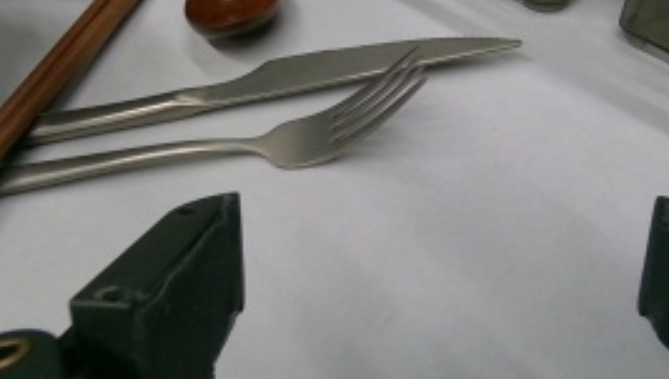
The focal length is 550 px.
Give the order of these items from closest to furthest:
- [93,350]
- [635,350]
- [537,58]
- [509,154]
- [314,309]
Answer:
1. [93,350]
2. [635,350]
3. [314,309]
4. [509,154]
5. [537,58]

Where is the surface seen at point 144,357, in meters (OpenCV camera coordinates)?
(-0.021, 0.019, 0.064)

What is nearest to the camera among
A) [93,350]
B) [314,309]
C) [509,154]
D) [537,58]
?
[93,350]

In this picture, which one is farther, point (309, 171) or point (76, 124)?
point (76, 124)

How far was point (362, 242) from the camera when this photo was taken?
159mm

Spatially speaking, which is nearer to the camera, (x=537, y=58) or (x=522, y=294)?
(x=522, y=294)

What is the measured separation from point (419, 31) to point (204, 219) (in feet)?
0.52

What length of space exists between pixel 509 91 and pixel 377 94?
0.157 ft

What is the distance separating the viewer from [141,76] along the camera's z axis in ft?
0.76

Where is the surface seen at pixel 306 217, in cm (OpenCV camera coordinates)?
(-0.8, 0.8, 16.9)

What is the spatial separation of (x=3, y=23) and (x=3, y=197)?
0.413 ft

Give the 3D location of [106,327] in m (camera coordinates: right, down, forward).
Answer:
(-0.025, 0.015, 0.064)

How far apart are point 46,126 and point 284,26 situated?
100 mm

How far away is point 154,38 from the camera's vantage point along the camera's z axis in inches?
9.76

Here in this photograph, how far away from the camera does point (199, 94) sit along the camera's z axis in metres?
0.21

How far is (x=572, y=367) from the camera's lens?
12.4 cm

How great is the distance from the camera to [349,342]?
0.14 m

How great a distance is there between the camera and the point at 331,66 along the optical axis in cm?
20.4

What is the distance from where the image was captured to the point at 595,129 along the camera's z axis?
0.17m

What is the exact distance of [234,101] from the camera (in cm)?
20.4

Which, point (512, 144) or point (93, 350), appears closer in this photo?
point (93, 350)

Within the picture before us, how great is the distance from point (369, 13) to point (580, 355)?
6.35 inches

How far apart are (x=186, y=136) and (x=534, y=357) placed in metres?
0.14
